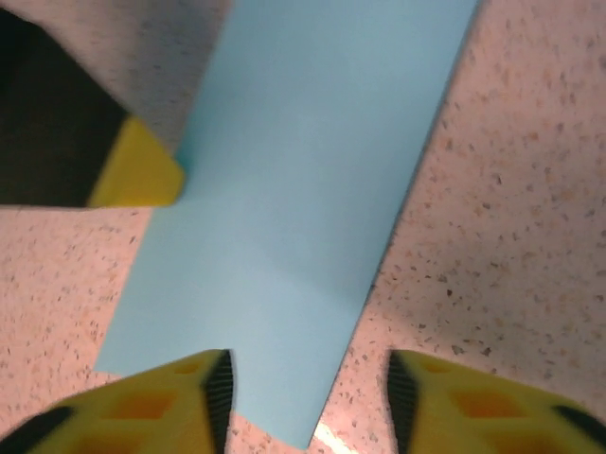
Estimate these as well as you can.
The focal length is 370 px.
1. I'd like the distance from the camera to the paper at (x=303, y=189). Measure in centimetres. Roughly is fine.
17 cm
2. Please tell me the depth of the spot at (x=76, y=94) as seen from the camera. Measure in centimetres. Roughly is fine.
11 cm
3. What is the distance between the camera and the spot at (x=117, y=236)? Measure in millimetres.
206 mm
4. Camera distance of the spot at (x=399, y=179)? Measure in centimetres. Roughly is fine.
15 cm
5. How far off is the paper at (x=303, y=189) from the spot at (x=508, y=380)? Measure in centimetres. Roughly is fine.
11 cm
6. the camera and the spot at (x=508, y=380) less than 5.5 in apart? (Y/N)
Y
